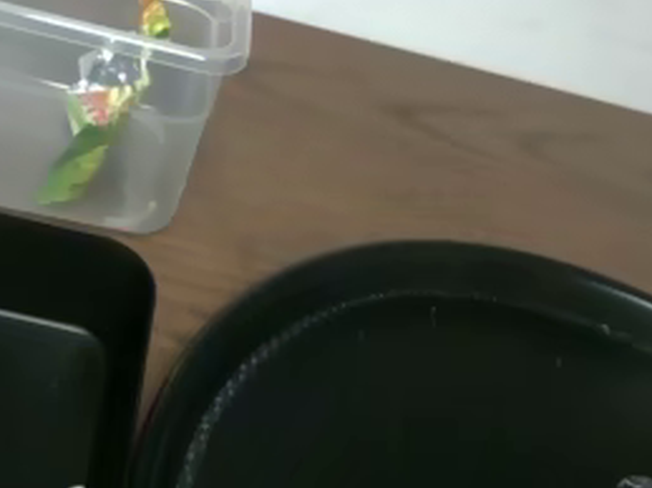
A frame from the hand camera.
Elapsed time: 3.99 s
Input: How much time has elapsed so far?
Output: So far, 3.99 s have elapsed.
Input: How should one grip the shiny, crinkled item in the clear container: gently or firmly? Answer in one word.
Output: Gently
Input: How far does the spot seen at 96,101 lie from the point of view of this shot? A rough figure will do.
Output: It's about 12 inches away.
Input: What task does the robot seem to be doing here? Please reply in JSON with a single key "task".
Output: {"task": "possibly sorting or picking up small items among the containers on the table"}
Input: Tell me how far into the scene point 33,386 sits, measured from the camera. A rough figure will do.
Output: Somewhere near 11 inches.
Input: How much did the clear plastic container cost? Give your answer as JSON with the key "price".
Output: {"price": "cannot tell from the photo"}
